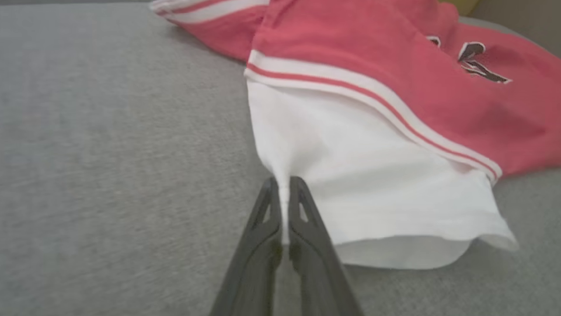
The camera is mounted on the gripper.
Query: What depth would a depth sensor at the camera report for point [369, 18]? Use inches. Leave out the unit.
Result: 6.6
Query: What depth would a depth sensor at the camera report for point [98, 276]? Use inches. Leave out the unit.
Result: 3.8
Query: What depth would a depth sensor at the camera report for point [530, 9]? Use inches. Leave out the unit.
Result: 20.8
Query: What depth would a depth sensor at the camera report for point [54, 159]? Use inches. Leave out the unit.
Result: 4.6
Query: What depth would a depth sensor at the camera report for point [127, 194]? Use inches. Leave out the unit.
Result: 4.5
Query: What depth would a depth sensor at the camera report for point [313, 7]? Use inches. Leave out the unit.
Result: 6.6
